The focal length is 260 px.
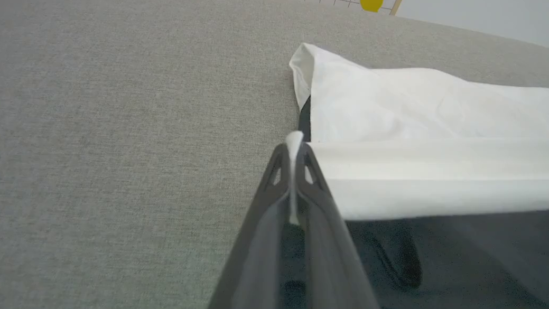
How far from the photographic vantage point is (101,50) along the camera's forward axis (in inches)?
8.99

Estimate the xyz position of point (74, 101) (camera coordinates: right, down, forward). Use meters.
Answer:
(-0.150, -0.040, 0.194)

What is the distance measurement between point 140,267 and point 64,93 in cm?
14.8

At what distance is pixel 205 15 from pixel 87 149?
195mm

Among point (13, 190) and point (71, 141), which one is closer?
point (13, 190)

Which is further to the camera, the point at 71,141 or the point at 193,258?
the point at 71,141

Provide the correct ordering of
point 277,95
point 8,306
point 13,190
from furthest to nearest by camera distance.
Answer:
point 277,95
point 13,190
point 8,306

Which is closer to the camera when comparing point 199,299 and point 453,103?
point 199,299

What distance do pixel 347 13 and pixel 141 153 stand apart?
0.315 meters

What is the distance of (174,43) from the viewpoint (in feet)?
0.806

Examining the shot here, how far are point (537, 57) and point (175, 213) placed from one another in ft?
1.666

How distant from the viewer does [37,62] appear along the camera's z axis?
213mm

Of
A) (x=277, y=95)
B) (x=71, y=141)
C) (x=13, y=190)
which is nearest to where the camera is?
(x=13, y=190)

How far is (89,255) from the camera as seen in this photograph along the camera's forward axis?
14.4cm

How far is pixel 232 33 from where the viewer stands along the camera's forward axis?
0.879 ft

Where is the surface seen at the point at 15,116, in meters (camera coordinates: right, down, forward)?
(-0.183, -0.027, 0.181)

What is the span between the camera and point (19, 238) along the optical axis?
5.58 inches

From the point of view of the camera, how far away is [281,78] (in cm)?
23.4

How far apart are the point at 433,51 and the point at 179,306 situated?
14.06 inches

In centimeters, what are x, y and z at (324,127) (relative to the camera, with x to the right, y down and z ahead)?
(3.5, -2.0, 18.5)

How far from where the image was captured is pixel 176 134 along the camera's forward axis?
0.615 feet

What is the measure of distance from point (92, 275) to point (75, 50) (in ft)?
0.637

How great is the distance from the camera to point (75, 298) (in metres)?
0.135
